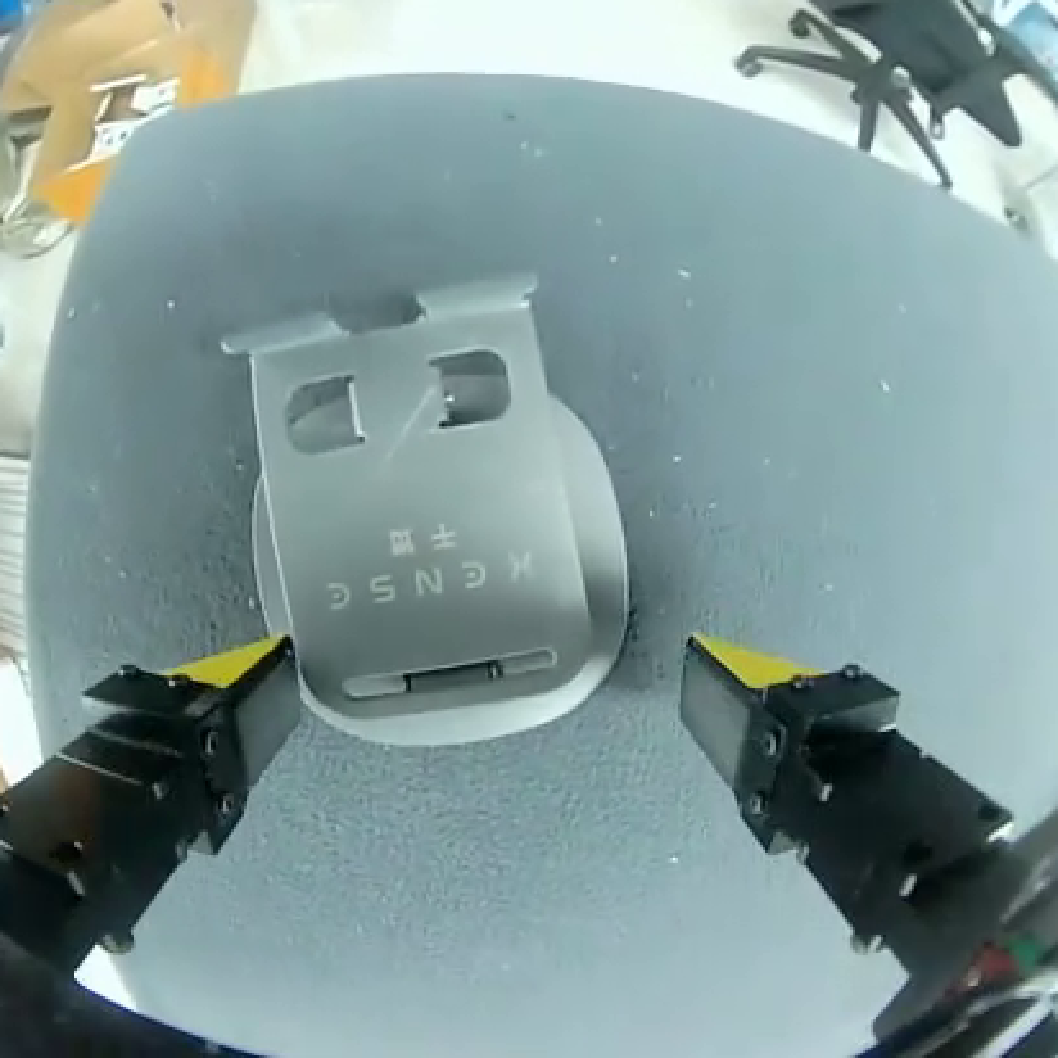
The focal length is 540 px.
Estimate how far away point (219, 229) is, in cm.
12.8
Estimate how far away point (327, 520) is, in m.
0.10
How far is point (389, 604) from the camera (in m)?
0.10
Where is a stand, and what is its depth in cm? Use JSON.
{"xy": [427, 532], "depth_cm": 10.3}
